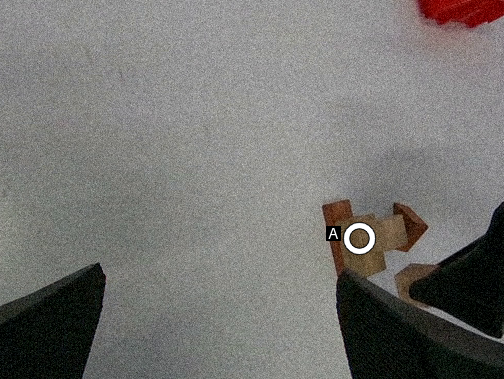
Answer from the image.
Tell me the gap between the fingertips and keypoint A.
About 28.3 cm
